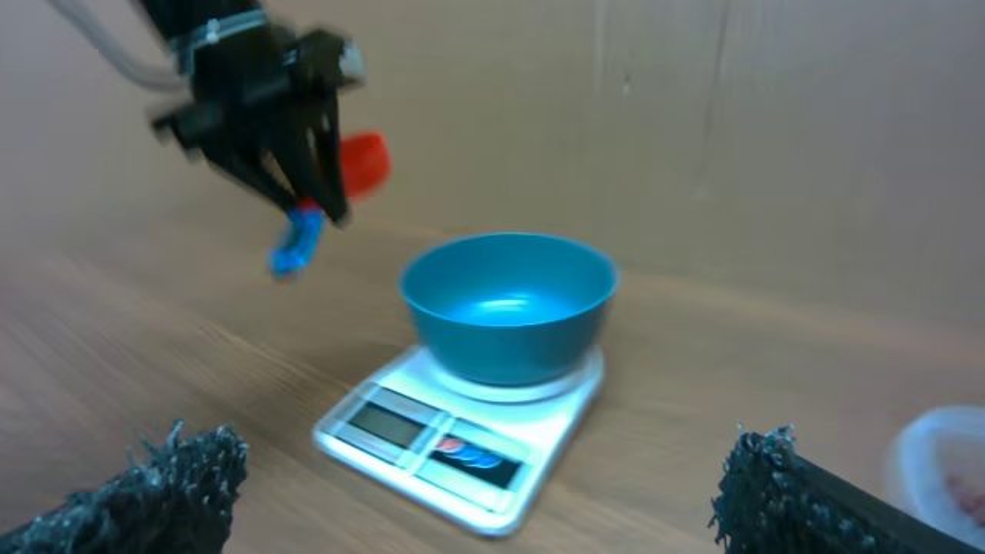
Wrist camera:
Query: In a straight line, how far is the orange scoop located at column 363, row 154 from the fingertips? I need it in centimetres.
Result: 30.1
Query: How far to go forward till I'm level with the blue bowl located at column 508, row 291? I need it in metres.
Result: 0.347
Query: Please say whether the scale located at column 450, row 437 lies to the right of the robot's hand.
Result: nope
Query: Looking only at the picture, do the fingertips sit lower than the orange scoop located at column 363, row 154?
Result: yep
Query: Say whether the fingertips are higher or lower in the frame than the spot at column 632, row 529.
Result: higher
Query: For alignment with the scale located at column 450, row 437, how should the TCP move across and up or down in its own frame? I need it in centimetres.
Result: 2.8 to the left, 17.3 down
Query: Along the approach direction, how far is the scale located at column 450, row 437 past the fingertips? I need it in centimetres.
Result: 19.4
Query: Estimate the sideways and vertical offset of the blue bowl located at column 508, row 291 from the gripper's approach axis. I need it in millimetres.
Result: 16 to the right, 137 down
